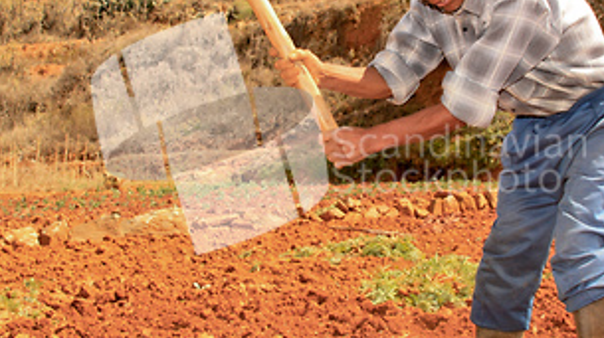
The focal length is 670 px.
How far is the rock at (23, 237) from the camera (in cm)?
519.9
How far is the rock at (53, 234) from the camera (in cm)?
525.8
